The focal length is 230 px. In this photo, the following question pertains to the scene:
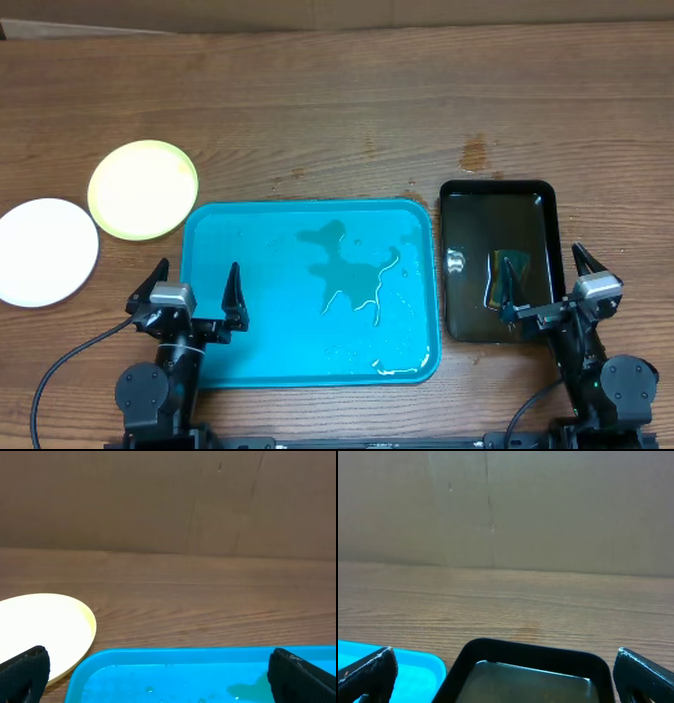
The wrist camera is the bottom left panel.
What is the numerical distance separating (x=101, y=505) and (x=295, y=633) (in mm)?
501

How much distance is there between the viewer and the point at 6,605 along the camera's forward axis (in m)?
0.344

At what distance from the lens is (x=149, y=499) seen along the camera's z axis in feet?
1.833

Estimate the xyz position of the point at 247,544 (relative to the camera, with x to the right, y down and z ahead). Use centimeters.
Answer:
(22.7, -9.1, 66.0)

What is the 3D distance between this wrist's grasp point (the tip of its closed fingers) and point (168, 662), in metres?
0.222

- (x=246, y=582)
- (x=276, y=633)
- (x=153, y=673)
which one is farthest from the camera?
(x=246, y=582)

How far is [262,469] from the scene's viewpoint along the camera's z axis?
0.554 metres

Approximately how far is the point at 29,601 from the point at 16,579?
0.116 metres

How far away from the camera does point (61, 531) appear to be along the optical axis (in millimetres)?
593

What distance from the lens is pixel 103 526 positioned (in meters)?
0.589

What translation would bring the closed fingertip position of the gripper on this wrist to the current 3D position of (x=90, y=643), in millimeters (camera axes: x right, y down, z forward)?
(-99, 55, 204)

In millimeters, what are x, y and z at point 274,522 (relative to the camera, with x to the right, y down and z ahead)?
(291, -151, 633)

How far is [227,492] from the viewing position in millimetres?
571

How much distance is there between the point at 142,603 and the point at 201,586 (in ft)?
0.475

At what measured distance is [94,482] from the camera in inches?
20.92

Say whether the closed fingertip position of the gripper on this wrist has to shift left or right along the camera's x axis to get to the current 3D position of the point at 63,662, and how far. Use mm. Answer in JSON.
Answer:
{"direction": "left", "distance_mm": 127}

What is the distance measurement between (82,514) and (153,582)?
265 mm

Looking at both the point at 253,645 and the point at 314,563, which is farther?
the point at 314,563

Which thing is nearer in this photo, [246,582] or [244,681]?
[244,681]

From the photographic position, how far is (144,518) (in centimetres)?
58.4

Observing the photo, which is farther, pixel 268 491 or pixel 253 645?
pixel 268 491

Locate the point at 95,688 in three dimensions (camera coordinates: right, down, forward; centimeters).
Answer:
(-8.5, 12.9, 25.9)

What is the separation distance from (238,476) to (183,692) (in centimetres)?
50.0

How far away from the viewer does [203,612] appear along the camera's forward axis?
1.369 feet

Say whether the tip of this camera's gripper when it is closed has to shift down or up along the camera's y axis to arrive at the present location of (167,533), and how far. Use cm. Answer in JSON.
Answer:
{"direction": "up", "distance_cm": 15.1}

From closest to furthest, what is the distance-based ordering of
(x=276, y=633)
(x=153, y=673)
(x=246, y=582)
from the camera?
(x=153, y=673)
(x=276, y=633)
(x=246, y=582)

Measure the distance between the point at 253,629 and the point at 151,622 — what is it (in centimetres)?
17.5
